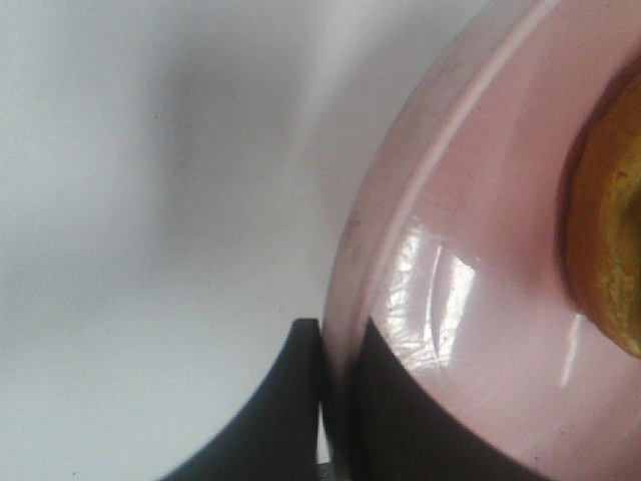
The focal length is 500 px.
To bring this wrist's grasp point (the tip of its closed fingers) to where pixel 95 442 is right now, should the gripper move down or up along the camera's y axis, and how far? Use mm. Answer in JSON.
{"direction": "down", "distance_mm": 40}

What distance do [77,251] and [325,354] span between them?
90 mm

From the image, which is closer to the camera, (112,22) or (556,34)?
(556,34)

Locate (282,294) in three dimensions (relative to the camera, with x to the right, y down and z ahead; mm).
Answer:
(-14, 27, 185)

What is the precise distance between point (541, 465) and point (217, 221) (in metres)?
0.129

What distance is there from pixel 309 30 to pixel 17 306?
122mm

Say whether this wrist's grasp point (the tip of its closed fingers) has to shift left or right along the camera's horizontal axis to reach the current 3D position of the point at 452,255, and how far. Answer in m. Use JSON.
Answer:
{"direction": "right", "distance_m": 0.034}

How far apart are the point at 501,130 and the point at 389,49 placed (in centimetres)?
7.4

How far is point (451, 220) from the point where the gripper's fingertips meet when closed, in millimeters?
46

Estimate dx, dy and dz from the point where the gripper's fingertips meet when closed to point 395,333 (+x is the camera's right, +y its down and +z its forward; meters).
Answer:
(0.018, -0.003, 0.006)

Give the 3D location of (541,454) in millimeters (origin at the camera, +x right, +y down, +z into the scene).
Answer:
(69, 73, 159)

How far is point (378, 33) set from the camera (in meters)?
0.180

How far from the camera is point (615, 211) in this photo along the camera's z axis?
13.2cm

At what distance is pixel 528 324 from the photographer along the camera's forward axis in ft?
0.491

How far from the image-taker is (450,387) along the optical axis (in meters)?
0.142

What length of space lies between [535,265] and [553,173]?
0.027 metres

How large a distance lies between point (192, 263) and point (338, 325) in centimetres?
8.0

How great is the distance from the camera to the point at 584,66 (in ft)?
0.412

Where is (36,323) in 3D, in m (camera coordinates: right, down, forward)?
(-0.083, 0.029, 0.147)

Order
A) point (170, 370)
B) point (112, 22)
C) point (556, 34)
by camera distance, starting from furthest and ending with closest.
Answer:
point (170, 370)
point (112, 22)
point (556, 34)

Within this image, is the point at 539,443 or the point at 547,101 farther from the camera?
the point at 539,443

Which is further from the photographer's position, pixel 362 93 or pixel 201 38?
pixel 362 93

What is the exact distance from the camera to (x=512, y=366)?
15.1 centimetres

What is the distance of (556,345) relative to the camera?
15.5 centimetres

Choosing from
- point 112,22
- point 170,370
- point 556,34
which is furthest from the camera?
point 170,370

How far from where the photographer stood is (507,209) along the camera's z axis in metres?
0.136

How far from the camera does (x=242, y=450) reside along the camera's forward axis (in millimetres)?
65
